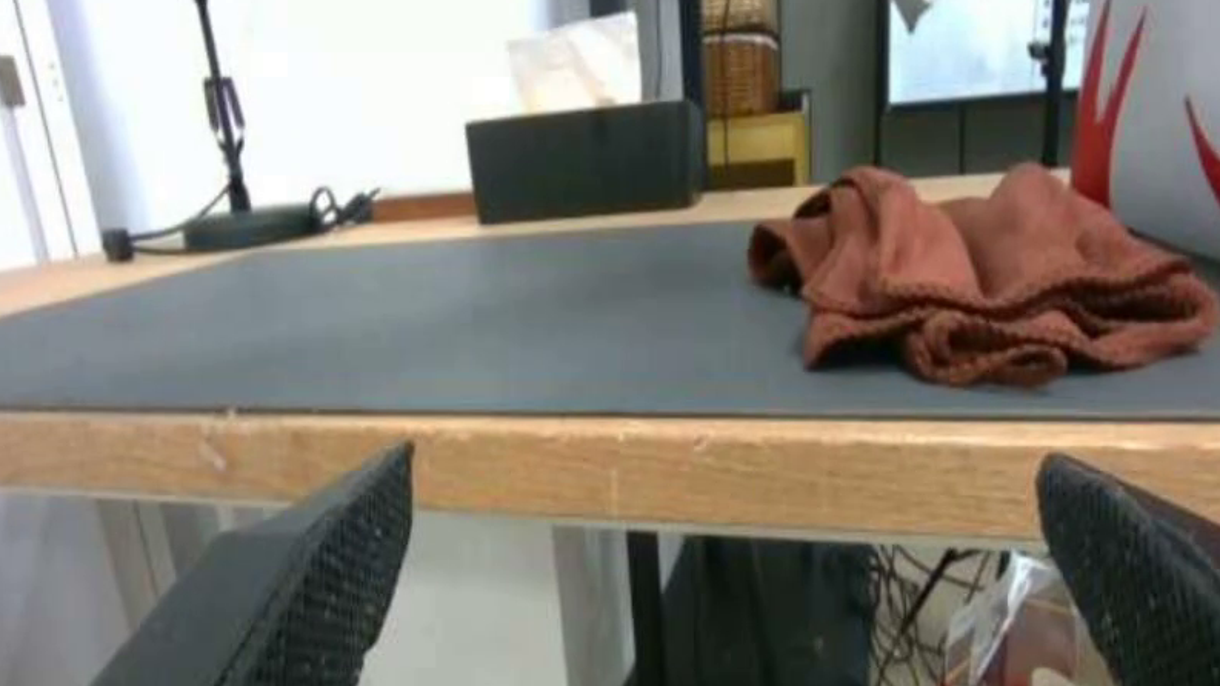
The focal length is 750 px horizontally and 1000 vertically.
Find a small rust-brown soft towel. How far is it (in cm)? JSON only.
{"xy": [1019, 285], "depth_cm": 23.3}
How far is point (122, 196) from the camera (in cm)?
110.5
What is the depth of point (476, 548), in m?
1.099
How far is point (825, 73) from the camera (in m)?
2.641
